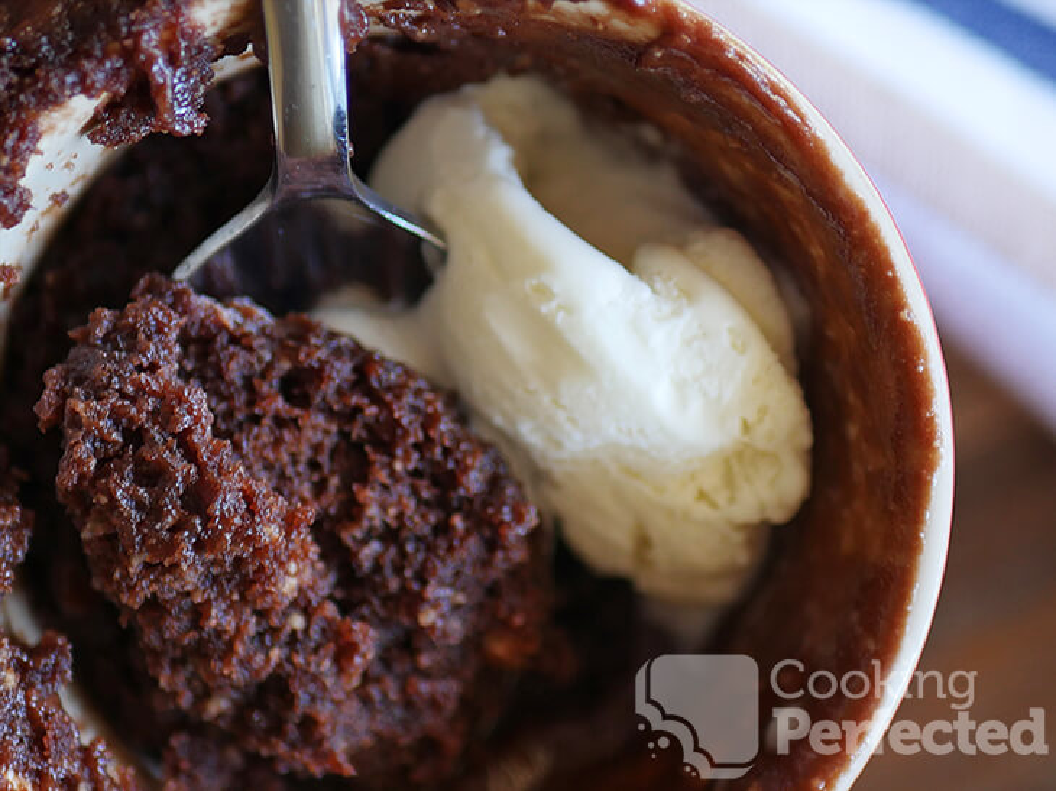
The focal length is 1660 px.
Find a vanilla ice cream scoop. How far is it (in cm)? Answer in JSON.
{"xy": [601, 337], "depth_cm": 13.1}
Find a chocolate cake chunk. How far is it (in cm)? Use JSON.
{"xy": [297, 535], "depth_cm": 12.7}
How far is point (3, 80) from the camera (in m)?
0.113
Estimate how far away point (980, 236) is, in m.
0.156
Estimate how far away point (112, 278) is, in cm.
13.7
